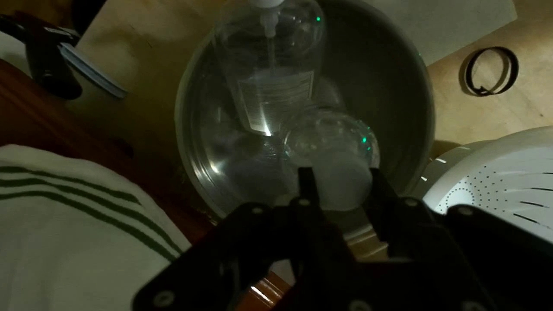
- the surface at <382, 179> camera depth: 15.2 cm.
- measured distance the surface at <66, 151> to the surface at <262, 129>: 20.8 cm.
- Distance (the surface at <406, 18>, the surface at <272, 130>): 22.4 cm.
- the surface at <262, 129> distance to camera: 38.0 cm.
